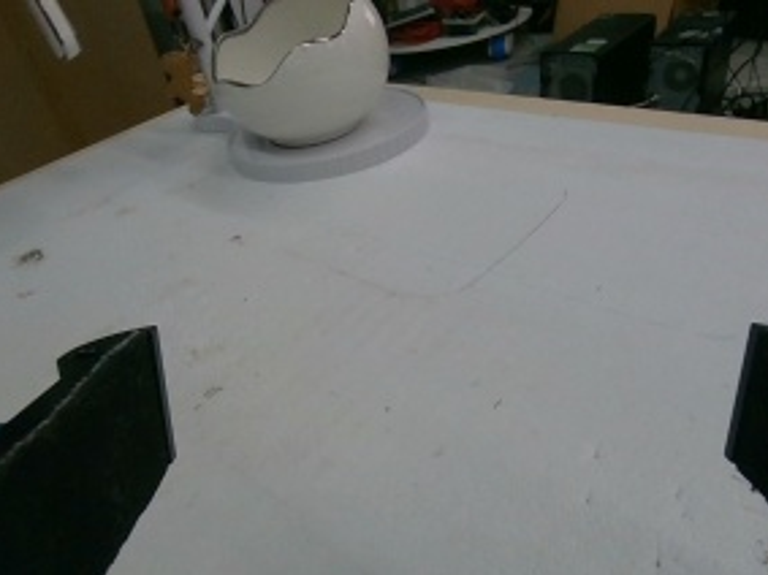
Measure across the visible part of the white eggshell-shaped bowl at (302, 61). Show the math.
Real size ≈ 13.5 cm
Opposite edges: (213, 73), (386, 73)
Size in the image = 386 − 213 = 173 px
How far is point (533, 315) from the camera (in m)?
0.272
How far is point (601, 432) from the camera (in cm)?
21.4
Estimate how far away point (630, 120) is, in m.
0.427
